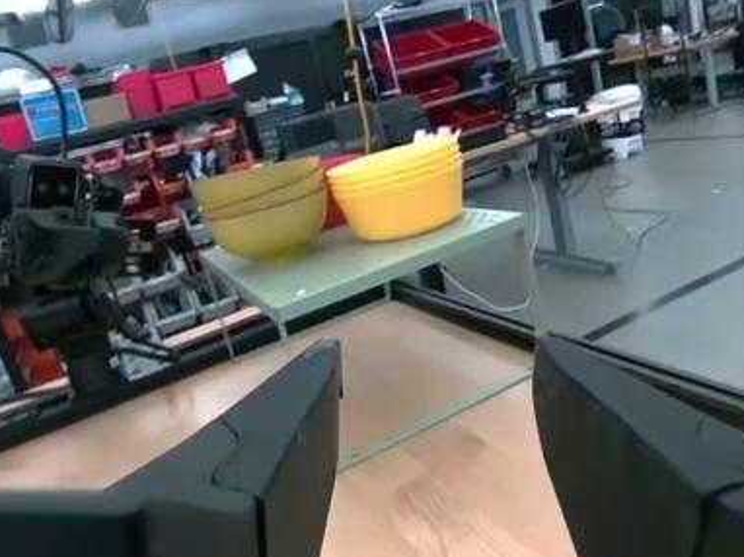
Query: Along the direction of approach, how far does the plain yellow bowl at <265, 234> lie ahead of the tips in centimetres?
Result: 40.5
Query: sideways move needed to align with the plain yellow bowl at <265, 234> in centimetres?
Result: left: 9.9
